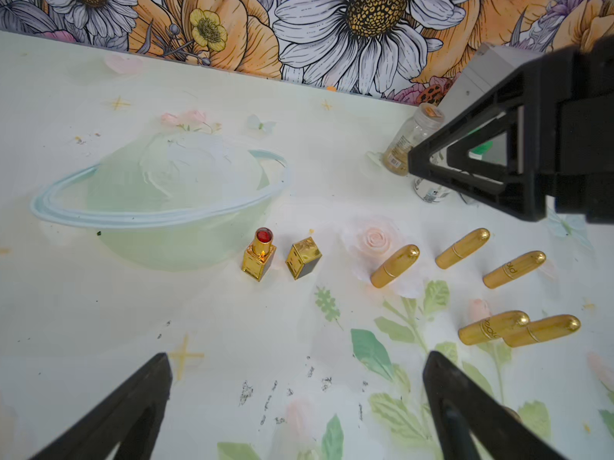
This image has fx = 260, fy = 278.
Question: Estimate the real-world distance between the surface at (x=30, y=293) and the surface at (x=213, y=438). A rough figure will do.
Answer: approximately 19cm

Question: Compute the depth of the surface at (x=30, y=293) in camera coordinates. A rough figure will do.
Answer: approximately 21cm

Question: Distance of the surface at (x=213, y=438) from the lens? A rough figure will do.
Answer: approximately 20cm

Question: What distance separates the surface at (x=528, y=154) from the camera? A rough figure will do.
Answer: approximately 12cm

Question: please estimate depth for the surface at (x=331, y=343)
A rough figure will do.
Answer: approximately 26cm

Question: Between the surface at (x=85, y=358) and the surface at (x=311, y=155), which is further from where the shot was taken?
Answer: the surface at (x=311, y=155)

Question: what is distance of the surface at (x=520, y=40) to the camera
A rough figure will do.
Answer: approximately 52cm

